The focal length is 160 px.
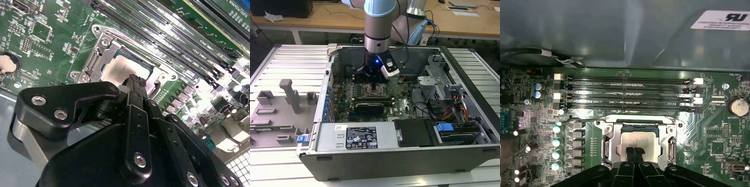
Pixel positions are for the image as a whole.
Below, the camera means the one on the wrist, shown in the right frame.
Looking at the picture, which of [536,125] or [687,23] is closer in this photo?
[687,23]

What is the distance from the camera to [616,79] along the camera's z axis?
176mm

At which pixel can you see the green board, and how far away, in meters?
(710,128), 0.178 meters

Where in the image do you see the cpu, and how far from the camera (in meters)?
[648,141], 0.170 meters

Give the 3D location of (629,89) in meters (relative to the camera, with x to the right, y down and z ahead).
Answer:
(0.007, -0.007, 0.176)

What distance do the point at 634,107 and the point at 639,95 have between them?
1.4cm

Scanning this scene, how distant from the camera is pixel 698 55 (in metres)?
0.12

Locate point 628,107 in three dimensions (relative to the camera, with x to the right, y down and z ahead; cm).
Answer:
(0.5, 1.4, 17.6)

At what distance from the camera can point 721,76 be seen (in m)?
0.18

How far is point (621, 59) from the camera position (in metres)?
0.16

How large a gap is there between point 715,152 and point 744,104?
2.51 inches

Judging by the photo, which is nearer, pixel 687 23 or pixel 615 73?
pixel 687 23

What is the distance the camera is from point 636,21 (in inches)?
2.95

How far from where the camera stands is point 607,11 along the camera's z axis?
7.0cm

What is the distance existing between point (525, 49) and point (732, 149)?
0.23 m

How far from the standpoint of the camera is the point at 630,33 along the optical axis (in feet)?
0.29

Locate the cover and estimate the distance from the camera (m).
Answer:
(611, 145), 0.170 m

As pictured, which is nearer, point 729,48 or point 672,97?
point 729,48

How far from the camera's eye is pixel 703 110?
179 millimetres

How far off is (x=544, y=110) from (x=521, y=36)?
0.10 meters
